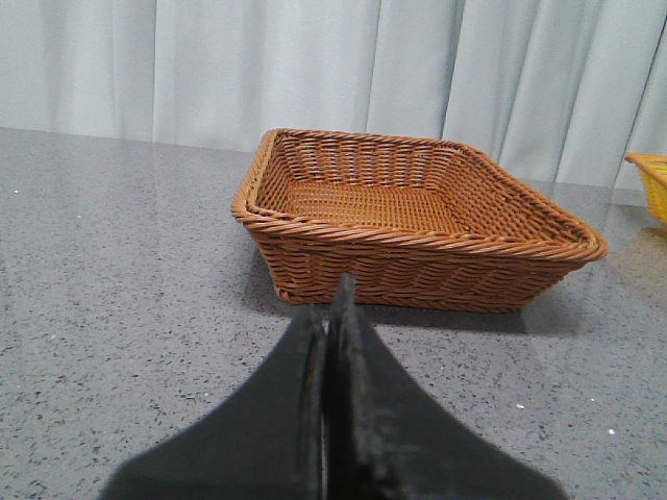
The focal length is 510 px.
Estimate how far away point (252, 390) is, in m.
0.08
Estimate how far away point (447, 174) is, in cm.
59.7
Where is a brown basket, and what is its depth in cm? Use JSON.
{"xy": [431, 245], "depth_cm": 29.8}
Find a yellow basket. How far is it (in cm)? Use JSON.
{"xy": [651, 176], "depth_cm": 57.3}
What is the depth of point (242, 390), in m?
0.08
